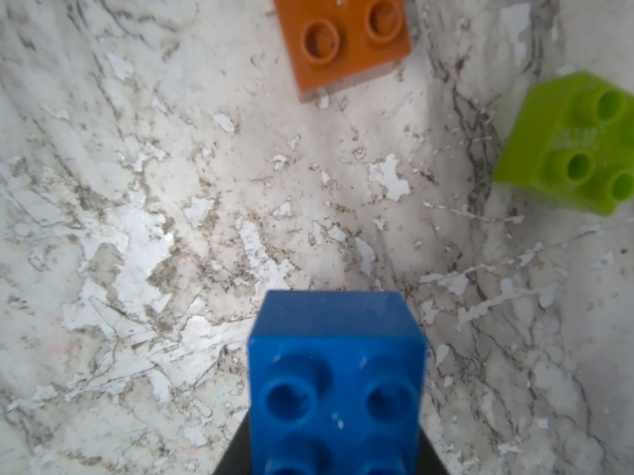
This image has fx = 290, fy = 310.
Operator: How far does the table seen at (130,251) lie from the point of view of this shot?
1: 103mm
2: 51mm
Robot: 1
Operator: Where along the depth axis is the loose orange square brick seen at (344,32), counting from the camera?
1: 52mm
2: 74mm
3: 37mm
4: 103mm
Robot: 2
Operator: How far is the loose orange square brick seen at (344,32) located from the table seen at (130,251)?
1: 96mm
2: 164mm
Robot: 1
